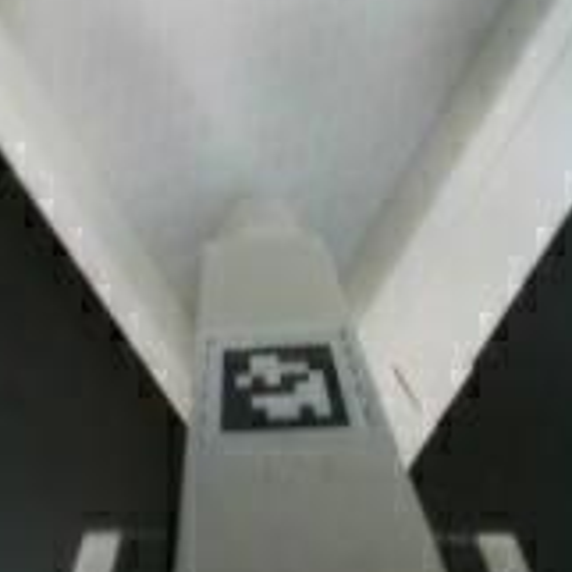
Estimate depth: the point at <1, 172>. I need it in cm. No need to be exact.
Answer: 17 centimeters.
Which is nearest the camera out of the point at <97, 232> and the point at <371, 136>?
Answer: The point at <97, 232>.
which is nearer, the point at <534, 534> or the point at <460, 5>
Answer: The point at <460, 5>.
